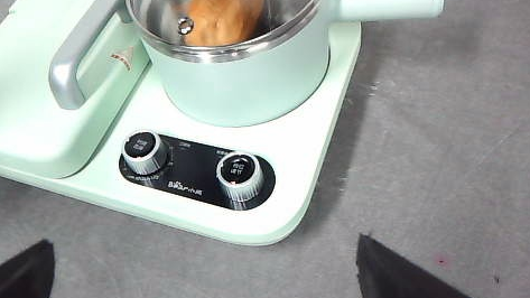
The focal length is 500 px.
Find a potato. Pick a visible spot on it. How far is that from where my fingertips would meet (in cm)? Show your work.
Where the fingertips would meet: pixel (209, 255), depth ~ 12.3 cm
Potato: pixel (224, 11), depth ~ 38.9 cm
Forward = object depth - fingertip depth = 38.9 - 12.3 = 26.6 cm
Right of the fingertips ~ 1.4 cm
Down from the fingertips ~ -12.4 cm
Total distance = sqrt(forward**2 + right**2 + down**2) = sqrt(26.6**2 + 1.4**2 + (-12.4)**2) = 29.4 cm
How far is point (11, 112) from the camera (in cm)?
43.8
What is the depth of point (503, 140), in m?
0.420
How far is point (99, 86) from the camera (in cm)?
43.7
